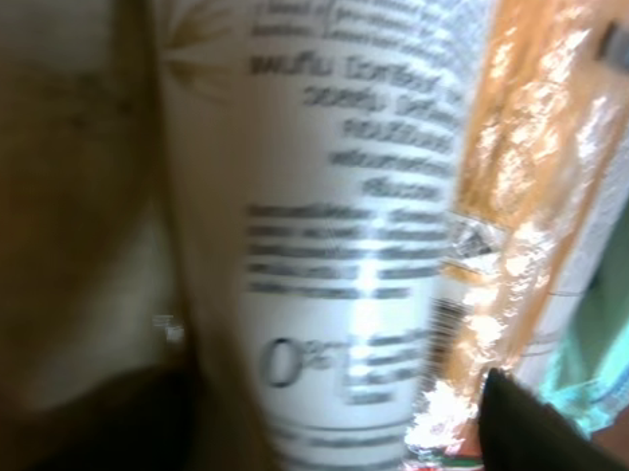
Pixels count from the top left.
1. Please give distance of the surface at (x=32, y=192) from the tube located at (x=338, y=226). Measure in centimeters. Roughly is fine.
7 centimetres.
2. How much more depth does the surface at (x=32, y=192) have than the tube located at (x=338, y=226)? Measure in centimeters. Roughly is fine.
3 centimetres.
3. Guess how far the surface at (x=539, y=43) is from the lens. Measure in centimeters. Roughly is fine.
8 centimetres.
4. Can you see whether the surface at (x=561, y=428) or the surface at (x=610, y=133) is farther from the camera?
The surface at (x=610, y=133).
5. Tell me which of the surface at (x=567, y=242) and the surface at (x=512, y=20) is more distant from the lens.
The surface at (x=567, y=242).
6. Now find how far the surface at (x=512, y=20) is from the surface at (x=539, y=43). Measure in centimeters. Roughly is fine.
1 centimetre.
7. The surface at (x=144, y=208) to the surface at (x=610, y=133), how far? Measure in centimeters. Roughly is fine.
10 centimetres.
